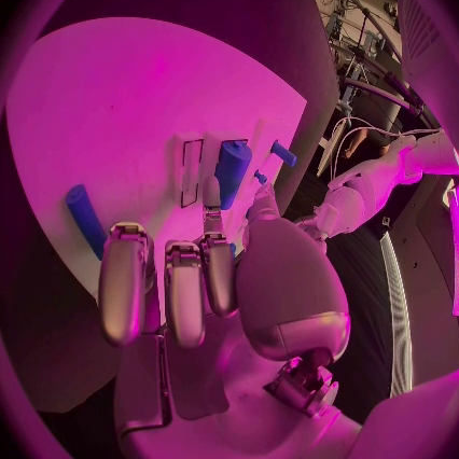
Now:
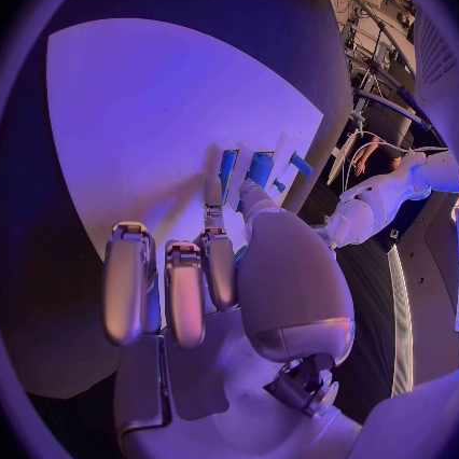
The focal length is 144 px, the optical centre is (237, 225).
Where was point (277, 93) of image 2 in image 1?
[248, 75]
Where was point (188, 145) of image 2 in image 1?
[144, 141]
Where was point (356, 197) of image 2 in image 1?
[344, 185]
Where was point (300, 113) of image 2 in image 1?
[279, 98]
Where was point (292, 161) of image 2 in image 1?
[274, 150]
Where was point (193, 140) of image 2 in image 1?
[149, 134]
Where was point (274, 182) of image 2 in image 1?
[254, 174]
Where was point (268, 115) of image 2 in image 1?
[240, 101]
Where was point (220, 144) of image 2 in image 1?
[181, 136]
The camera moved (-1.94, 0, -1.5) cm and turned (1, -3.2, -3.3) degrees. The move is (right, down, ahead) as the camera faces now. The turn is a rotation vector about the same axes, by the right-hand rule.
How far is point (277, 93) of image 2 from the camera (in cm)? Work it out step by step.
Same point in image 1: (248, 75)
Lens distortion: too large to triangulate
Estimated depth ≈ 13.0 cm
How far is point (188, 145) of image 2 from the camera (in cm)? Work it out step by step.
Same point in image 1: (144, 141)
Lens distortion: too large to triangulate
Estimated depth ≈ 10.1 cm
